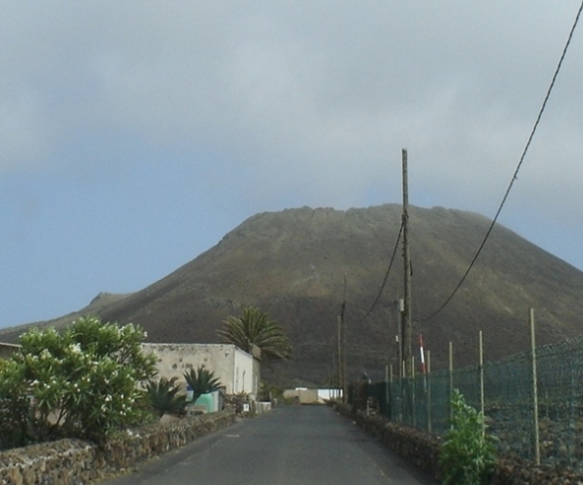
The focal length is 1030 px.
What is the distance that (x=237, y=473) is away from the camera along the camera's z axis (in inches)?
764

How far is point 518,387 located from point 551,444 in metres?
1.79

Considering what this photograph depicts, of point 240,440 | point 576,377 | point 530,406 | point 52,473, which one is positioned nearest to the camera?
point 576,377

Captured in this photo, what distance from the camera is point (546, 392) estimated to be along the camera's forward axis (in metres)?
12.2

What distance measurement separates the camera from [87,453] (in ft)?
56.7

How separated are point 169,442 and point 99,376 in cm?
881

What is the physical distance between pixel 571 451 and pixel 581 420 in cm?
51

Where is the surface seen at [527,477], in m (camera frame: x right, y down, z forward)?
(2.62, 2.62, 11.33)

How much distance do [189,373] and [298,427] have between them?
32.8 feet

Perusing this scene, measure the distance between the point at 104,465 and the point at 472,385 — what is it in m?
6.70

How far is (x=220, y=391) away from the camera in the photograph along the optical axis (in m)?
54.1

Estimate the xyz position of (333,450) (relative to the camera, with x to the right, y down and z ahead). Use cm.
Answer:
(112, 551, 2719)

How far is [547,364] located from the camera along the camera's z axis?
40.0ft

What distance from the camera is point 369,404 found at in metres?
43.5

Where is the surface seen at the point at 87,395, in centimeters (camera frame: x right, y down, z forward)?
(-346, 260, 1760)

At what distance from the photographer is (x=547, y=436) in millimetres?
12372

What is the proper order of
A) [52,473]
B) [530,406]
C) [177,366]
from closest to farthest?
1. [530,406]
2. [52,473]
3. [177,366]

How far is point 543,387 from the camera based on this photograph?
40.7 feet

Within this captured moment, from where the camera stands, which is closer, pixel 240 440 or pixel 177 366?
pixel 240 440

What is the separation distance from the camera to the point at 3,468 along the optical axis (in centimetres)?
1309

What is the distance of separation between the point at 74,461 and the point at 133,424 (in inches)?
156

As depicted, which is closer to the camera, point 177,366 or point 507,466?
point 507,466

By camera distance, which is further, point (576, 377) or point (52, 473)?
point (52, 473)
